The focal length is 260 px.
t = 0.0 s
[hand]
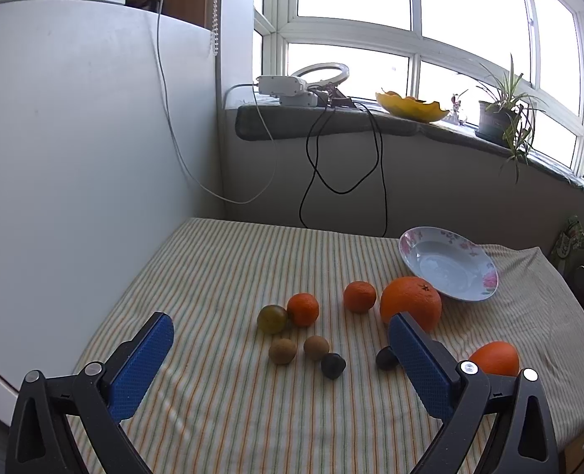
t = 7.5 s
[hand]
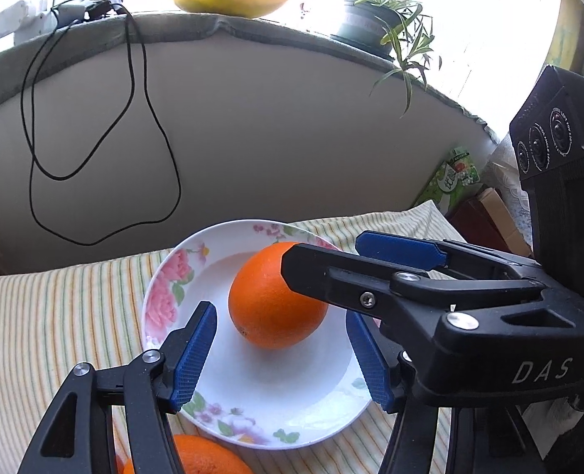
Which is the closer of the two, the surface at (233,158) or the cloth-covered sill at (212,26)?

The cloth-covered sill at (212,26)

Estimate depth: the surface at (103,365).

13 cm

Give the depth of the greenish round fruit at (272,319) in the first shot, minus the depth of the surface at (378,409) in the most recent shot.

10 cm

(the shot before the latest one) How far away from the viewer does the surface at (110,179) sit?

25 cm

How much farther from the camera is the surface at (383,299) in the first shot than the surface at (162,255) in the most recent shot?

6 cm

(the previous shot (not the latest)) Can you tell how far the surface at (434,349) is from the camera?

7 cm

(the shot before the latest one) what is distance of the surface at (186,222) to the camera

45 cm

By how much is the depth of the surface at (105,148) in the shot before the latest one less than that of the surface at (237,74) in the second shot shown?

6 cm

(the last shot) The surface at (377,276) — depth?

8 cm

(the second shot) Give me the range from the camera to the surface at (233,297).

15 cm

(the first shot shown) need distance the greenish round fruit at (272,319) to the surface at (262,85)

55 cm

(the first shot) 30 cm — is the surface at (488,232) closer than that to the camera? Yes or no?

No

